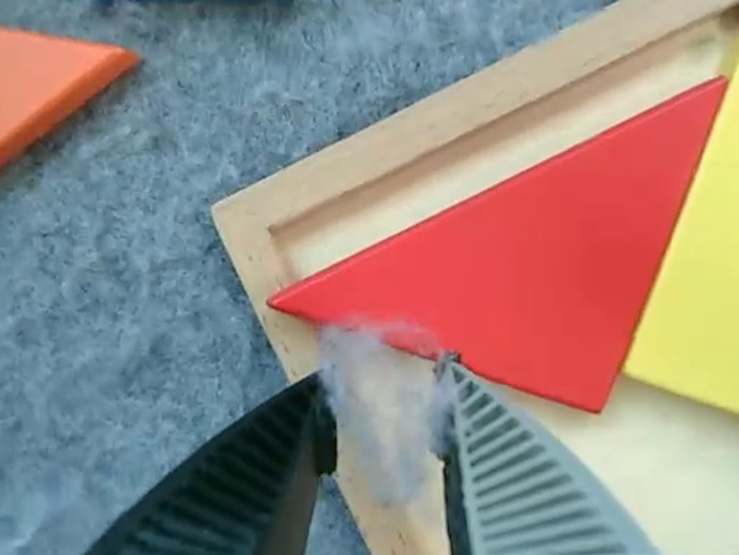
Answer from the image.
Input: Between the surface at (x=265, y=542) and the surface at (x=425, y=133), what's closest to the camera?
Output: The surface at (x=265, y=542)
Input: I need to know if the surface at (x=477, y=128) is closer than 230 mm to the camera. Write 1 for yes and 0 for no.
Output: 1
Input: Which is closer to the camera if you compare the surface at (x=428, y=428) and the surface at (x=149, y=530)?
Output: The surface at (x=149, y=530)
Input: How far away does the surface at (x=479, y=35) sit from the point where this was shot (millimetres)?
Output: 136 mm
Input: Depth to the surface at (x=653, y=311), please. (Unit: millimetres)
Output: 126 mm
